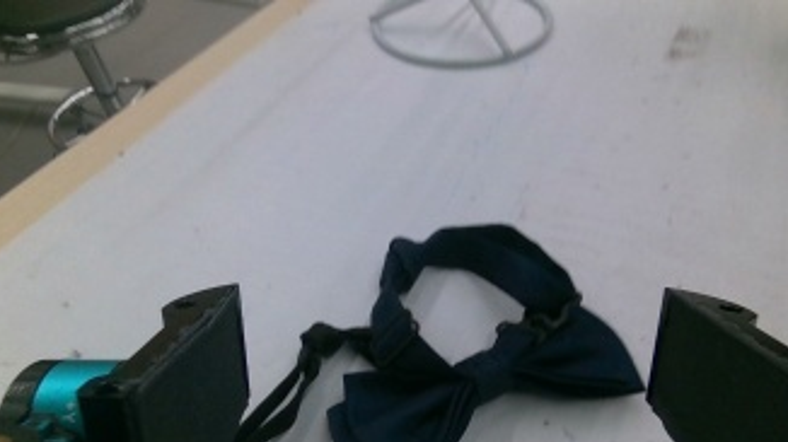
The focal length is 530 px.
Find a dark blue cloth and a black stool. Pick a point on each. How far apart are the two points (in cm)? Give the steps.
Dark blue cloth: pixel (557, 353), depth ≈ 19.9 cm
Black stool: pixel (25, 27), depth ≈ 98.2 cm
Difference in the image plane ≈ 92.2 cm
Depth difference = 98.2 − 19.9 = 78.3 cm
Distance = √(difference in the image plane² + depth difference²) = √(92.2² + 78.3²) = 121.0 cm
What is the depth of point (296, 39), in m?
0.402
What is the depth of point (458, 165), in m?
0.298
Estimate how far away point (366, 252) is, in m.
0.261
